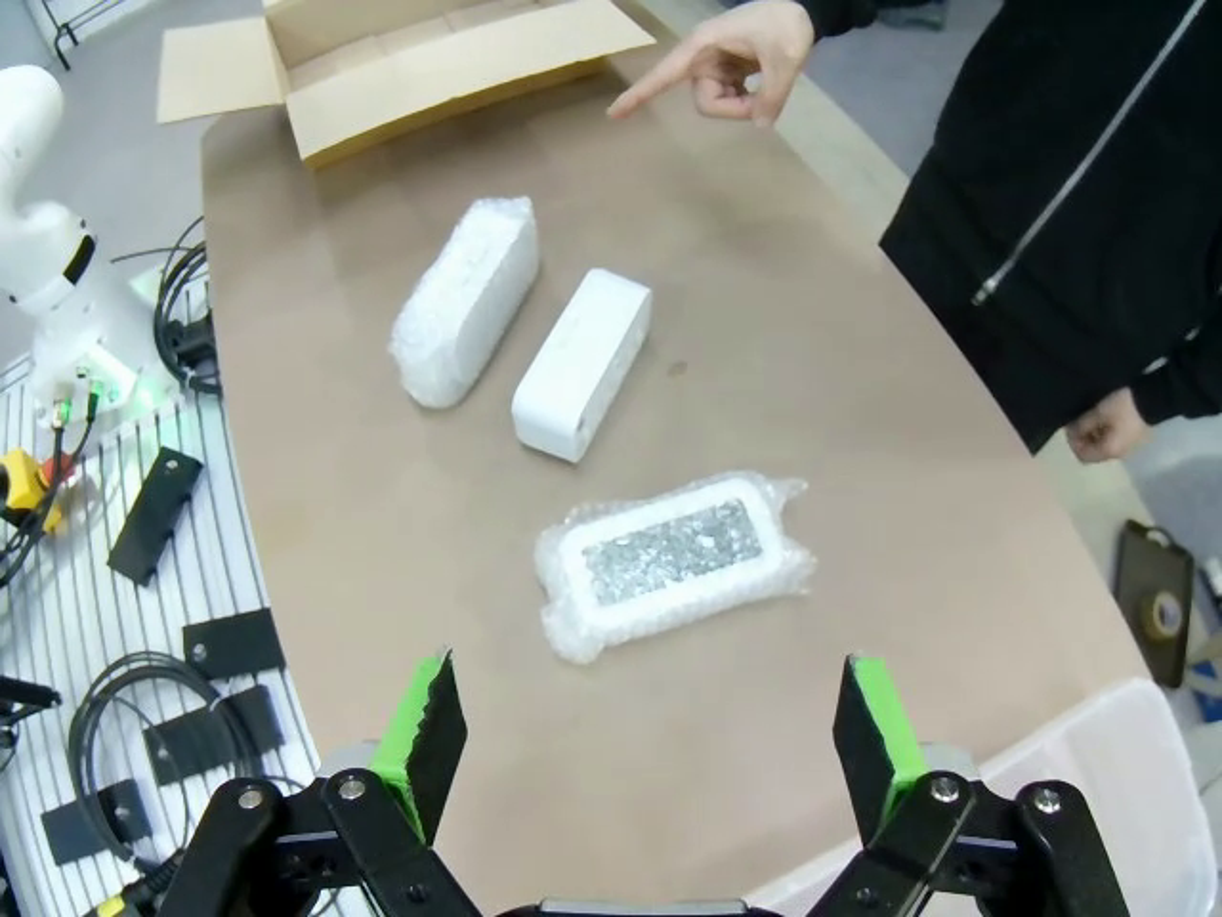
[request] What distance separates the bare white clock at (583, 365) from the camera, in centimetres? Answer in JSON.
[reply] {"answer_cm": 45.9}
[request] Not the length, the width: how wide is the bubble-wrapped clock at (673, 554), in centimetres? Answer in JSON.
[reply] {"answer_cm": 8.1}
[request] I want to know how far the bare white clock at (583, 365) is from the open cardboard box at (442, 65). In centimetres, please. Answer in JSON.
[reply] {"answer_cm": 34.5}
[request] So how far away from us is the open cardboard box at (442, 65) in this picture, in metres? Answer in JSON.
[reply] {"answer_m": 0.550}
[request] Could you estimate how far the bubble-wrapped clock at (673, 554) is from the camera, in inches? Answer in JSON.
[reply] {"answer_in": 16.7}
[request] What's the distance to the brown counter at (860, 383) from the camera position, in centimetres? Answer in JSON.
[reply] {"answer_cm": 53.7}
